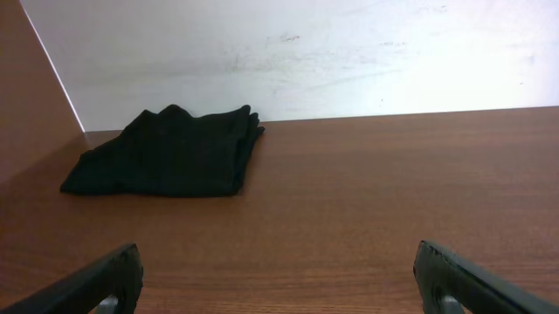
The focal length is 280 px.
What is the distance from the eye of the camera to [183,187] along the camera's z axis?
1.377ft

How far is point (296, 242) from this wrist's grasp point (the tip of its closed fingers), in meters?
0.241

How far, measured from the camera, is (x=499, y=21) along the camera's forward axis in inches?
19.55

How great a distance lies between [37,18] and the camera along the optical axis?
1.844 feet

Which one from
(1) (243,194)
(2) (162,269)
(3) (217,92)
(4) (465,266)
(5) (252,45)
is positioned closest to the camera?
(4) (465,266)

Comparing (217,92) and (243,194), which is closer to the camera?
(243,194)

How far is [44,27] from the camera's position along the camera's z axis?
56.9cm

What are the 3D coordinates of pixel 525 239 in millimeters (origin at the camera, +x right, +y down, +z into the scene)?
(259, 87, 297)

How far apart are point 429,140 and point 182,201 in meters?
0.420

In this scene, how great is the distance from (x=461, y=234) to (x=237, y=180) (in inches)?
11.53

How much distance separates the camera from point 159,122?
58.0 centimetres

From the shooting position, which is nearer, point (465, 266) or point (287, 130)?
point (465, 266)

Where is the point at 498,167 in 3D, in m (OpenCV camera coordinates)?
(0.315, 0.015, 0.407)

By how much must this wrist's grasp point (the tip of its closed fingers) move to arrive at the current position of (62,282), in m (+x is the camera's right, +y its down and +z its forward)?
(-0.051, -0.004, -0.029)

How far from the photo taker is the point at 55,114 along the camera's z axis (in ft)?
2.041

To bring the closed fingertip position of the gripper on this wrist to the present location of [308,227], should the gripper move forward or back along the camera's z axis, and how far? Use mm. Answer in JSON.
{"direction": "forward", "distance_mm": 250}

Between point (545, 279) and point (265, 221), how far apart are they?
284 millimetres

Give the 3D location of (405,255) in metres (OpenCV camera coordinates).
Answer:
(0.131, 0.102, 0.296)

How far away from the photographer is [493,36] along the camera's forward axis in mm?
509

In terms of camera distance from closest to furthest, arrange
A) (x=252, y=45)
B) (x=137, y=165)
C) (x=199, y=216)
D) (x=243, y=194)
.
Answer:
(x=199, y=216) < (x=243, y=194) < (x=137, y=165) < (x=252, y=45)

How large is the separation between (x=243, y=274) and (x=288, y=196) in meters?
0.134

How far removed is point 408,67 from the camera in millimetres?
549

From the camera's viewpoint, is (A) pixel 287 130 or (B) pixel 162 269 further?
(A) pixel 287 130

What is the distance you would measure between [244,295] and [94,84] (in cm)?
59.5

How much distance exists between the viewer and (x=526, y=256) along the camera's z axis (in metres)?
0.279

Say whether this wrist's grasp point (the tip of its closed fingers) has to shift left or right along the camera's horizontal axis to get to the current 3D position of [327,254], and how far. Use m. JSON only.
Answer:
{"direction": "right", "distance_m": 0.051}

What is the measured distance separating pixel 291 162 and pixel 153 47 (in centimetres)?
37.1
